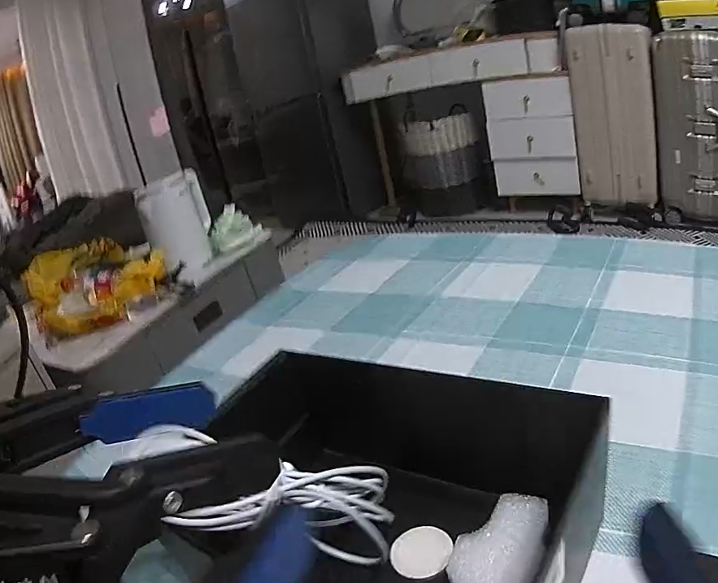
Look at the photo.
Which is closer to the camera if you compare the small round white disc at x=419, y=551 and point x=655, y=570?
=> Closer: point x=655, y=570
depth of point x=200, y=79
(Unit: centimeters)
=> Estimated at 266 cm.
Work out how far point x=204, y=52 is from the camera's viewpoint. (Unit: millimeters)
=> Its depth is about 2542 mm.
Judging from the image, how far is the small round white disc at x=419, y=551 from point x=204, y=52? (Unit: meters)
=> Around 2.94 m.
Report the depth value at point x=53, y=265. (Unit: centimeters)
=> I'd say 111 cm.
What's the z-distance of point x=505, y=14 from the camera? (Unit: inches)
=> That's 65 in.
